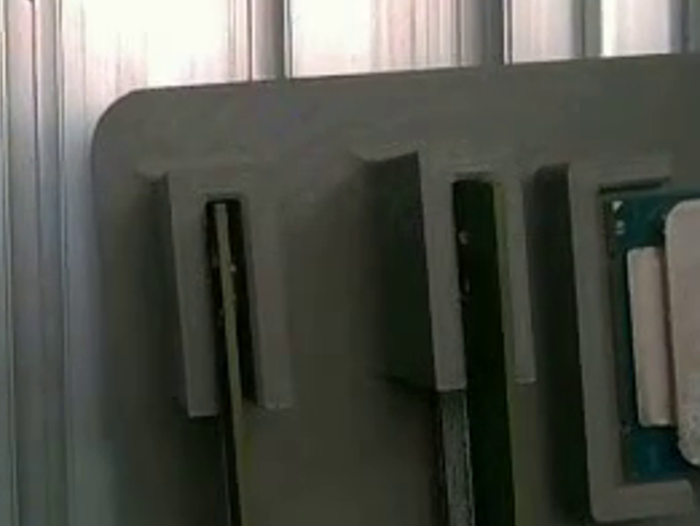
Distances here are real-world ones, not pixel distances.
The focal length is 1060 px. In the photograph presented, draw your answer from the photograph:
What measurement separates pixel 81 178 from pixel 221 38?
0.03m

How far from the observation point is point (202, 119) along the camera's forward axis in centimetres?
17.7

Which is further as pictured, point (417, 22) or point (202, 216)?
point (417, 22)

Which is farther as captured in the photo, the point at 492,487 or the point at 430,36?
the point at 430,36

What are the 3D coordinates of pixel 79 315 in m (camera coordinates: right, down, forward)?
(-0.046, 0.009, 0.176)

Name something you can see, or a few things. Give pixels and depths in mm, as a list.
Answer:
- grey holder [331,162]: 180 mm
- ram [231,328]: 152 mm

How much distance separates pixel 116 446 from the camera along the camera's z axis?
0.582 feet

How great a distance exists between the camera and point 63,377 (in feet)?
0.58

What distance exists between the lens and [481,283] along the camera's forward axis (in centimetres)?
16.1

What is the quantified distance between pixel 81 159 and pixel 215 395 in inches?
2.00

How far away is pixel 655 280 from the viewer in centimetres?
17.9

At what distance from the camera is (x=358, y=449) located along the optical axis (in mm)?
181

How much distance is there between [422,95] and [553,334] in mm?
46

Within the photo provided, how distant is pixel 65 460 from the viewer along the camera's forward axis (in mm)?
176

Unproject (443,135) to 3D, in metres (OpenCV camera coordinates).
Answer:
(0.015, -0.022, 0.185)

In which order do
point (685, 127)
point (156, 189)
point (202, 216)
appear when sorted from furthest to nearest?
point (685, 127) > point (156, 189) > point (202, 216)

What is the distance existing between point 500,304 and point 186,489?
2.38 inches

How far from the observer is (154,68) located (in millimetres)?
180
